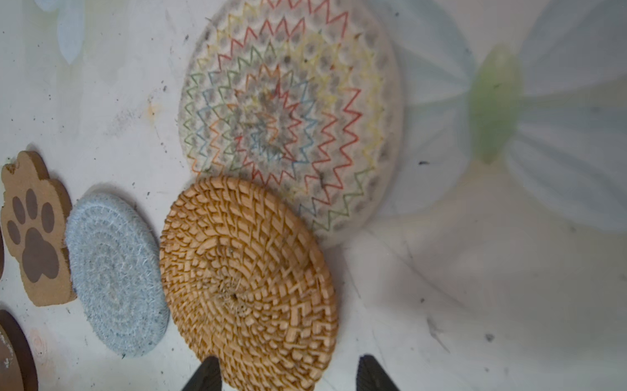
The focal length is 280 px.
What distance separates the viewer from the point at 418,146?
10.3 cm

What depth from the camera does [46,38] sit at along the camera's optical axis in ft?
0.618

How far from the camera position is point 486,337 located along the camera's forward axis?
10.0 centimetres

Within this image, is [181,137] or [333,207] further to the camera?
[181,137]

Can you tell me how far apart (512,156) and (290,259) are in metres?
0.083

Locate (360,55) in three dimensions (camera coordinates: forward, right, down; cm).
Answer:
(10.6, 1.6, -4.7)

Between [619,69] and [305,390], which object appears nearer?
[619,69]

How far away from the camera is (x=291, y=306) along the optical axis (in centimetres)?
11.8

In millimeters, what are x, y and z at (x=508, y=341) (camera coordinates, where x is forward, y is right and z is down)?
(98, 65, 46)

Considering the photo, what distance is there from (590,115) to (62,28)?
0.274 metres

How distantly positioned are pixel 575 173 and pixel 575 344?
0.160 ft

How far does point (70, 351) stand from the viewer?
0.222m

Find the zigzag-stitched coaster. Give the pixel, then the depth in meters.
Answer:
[286, 90], 0.117 meters

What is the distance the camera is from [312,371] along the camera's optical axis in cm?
11.9

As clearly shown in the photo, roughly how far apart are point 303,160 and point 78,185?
183 millimetres

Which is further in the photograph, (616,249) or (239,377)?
(239,377)

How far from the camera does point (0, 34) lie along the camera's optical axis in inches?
8.43

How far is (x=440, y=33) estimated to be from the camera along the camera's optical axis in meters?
0.098

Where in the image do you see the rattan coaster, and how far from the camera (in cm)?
(247,289), 12.9 cm
